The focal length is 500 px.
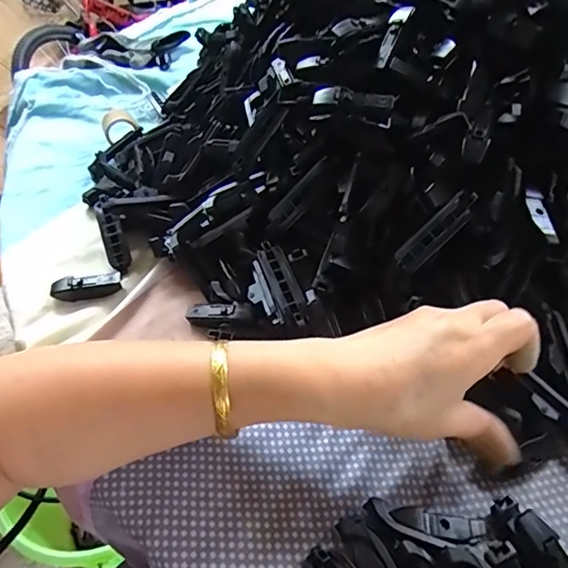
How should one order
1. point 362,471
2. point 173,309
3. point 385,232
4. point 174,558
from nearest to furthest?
1. point 174,558
2. point 362,471
3. point 385,232
4. point 173,309

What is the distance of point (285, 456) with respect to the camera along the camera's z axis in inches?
12.00

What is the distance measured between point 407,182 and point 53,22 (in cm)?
219.3

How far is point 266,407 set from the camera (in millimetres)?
263

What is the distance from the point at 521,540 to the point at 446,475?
0.168ft

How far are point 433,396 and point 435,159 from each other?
15.4 centimetres

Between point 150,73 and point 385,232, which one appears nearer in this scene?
point 385,232

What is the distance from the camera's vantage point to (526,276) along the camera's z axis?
31.6cm

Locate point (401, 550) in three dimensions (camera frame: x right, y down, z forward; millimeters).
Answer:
(60, 136, 254)

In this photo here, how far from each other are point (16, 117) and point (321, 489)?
1.797 feet

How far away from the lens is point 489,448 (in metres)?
0.28

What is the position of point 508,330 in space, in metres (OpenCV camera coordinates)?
(0.118, 0.025, 0.262)

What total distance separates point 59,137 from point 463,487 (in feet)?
1.70

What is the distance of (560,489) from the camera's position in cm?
29.5

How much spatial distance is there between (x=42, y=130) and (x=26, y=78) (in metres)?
0.10

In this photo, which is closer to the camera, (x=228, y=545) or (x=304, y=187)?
(x=228, y=545)

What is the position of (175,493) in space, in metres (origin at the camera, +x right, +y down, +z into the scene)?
(-0.063, 0.121, 0.288)

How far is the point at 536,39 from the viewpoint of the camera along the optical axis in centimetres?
32.6

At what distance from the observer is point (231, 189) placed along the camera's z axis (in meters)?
0.38

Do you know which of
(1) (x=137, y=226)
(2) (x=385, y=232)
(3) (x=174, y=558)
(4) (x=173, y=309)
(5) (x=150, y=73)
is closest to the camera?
(3) (x=174, y=558)

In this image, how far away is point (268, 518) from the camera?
280mm

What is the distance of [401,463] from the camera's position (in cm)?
30.3

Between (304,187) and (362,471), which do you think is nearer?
(362,471)
